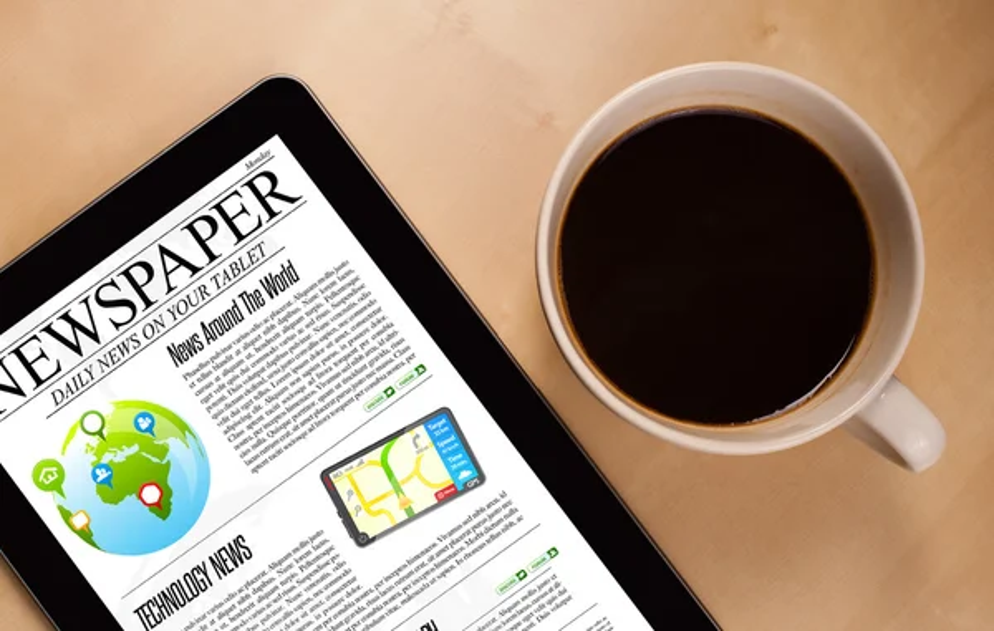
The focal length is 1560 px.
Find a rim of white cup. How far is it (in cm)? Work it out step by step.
Position in the image: (721, 433)
Endpoints: (688, 446), (747, 65)
Size in pixels = sqrt((747 - 688)**2 + (446 - 65)**2) = 386 px
Real size ~ 8.4 cm
Depth = focal length * real size / size in pixels = 1560 * 8.4 / 386 = 33.9 cm
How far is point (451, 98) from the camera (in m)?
0.408
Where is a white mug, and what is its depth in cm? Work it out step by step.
Position in the image: (892, 255)
Endpoints: (646, 80), (921, 467)
Size in pixels = sqrt((921 - 646)**2 + (467 - 80)**2) = 475 px
Real size ~ 10.7 cm
Depth = focal length * real size / size in pixels = 1560 * 10.7 / 475 = 35.1 cm
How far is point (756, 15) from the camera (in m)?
0.411
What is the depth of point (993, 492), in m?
0.410
